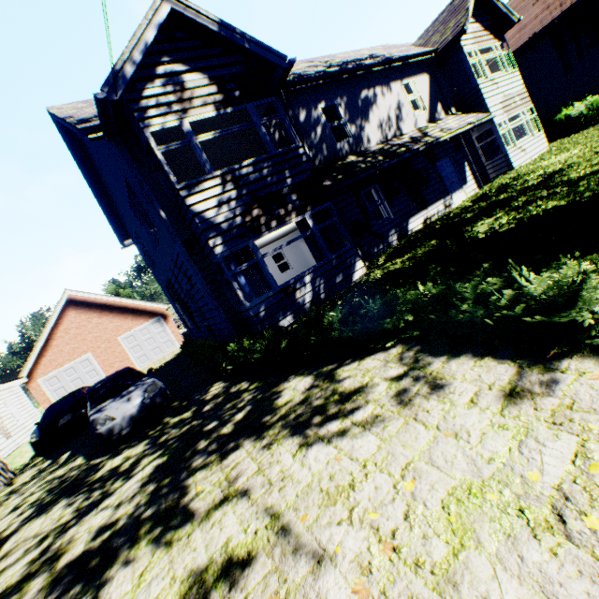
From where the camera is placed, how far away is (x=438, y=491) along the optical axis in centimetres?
246

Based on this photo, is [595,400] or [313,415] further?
[313,415]

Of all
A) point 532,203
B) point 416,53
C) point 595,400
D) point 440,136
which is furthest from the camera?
point 416,53

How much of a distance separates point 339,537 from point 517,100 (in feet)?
68.4

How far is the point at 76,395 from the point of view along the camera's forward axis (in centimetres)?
1469

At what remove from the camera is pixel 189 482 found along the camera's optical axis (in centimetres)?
423

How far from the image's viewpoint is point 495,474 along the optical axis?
2379 mm

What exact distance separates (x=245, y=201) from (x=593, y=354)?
7.65m

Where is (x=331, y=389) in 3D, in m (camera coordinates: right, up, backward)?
(0.50, -1.39, -4.61)

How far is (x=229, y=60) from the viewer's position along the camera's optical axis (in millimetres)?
8586

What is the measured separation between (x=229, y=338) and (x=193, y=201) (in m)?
3.99

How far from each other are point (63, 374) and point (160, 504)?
77.0 feet

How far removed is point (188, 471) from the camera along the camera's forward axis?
4.55 meters

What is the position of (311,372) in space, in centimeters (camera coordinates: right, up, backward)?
(22, -139, -566)

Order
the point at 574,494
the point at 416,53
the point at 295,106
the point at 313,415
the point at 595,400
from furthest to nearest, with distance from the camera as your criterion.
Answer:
the point at 416,53 → the point at 295,106 → the point at 313,415 → the point at 595,400 → the point at 574,494

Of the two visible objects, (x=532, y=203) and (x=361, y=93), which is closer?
(x=532, y=203)

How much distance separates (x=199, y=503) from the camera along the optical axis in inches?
143

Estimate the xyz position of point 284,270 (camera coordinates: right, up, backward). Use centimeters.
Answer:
(-128, 261, -2652)

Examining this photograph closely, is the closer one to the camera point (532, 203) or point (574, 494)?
point (574, 494)

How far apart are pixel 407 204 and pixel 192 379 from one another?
36.5 ft

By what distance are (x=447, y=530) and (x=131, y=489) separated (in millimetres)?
5034

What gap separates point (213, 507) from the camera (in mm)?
3453

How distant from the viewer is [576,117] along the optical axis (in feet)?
60.5
